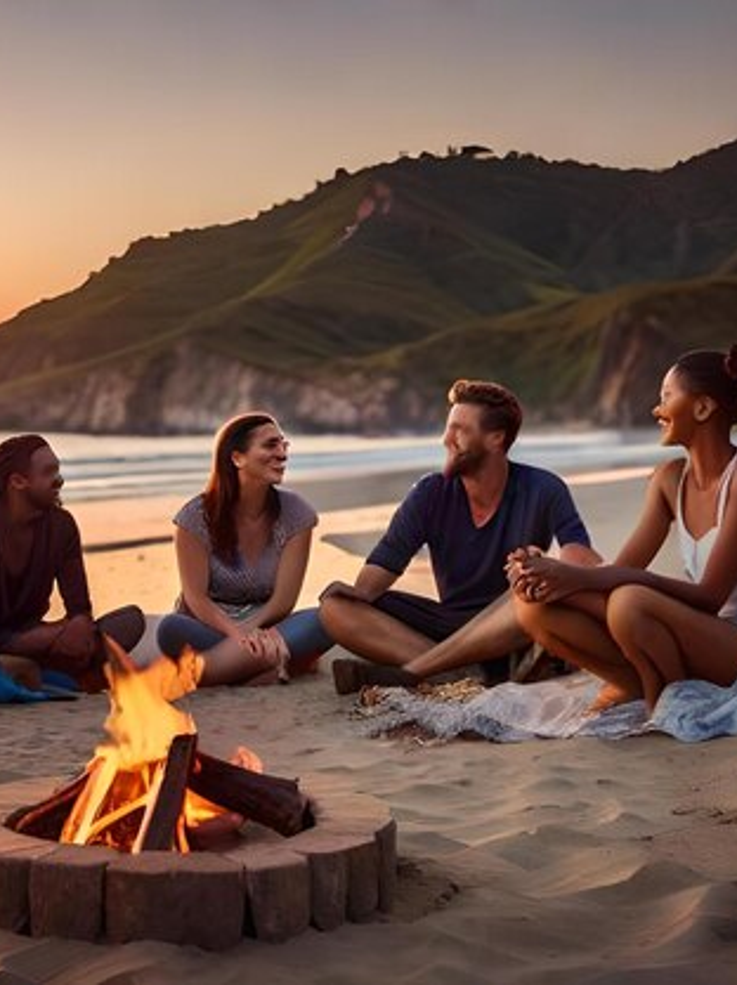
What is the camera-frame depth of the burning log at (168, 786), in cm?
473.4
